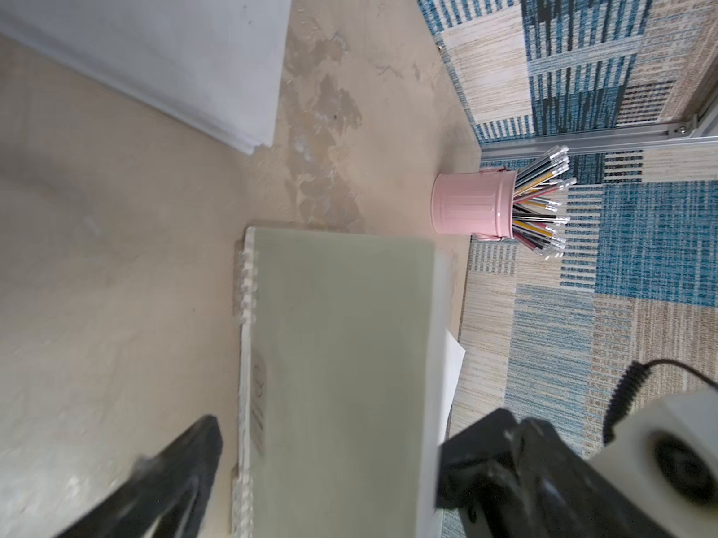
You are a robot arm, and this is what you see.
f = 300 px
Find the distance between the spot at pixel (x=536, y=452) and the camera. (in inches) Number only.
3.4

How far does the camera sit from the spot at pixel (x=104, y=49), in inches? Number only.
5.1

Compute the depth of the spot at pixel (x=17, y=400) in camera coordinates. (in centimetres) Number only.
12.2

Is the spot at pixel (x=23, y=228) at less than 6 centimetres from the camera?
no

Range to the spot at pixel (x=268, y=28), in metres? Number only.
0.189

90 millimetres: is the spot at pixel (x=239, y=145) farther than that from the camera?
yes

